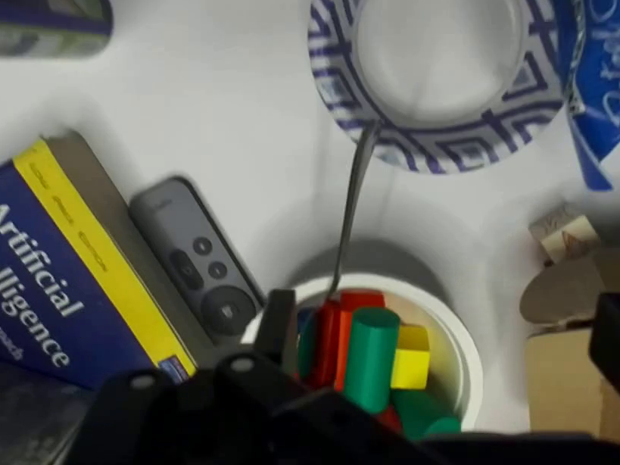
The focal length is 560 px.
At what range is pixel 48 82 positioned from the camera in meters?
0.36

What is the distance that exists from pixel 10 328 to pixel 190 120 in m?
0.18

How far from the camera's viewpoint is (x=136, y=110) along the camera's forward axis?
36.4 cm

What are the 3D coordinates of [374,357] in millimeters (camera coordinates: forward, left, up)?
(327, -38, -74)

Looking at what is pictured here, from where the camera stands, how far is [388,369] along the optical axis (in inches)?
13.16

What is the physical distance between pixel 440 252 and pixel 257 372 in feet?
0.90

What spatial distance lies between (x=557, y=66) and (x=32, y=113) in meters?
0.32

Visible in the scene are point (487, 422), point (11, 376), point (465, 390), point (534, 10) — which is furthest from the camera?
point (487, 422)

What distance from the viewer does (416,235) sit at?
36.7cm

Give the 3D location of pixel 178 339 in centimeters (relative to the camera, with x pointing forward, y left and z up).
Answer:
(36.0, 8.4, -6.9)

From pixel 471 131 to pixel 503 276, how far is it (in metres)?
0.11

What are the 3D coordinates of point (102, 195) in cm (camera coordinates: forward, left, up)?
(36.2, 13.2, 2.4)

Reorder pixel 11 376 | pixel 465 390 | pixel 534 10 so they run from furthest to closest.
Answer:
pixel 11 376
pixel 465 390
pixel 534 10

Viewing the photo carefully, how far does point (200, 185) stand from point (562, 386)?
10.29 inches

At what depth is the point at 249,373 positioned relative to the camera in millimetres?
112

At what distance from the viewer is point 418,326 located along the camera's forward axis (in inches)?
14.22

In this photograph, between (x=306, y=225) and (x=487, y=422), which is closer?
(x=306, y=225)

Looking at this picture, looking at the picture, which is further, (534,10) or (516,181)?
(516,181)

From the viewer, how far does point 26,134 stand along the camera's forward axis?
37.7 centimetres

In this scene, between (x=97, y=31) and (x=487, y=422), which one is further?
(x=487, y=422)

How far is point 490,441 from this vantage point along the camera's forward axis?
0.09 metres

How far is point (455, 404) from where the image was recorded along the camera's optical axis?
0.35m

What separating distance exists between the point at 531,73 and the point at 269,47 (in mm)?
156
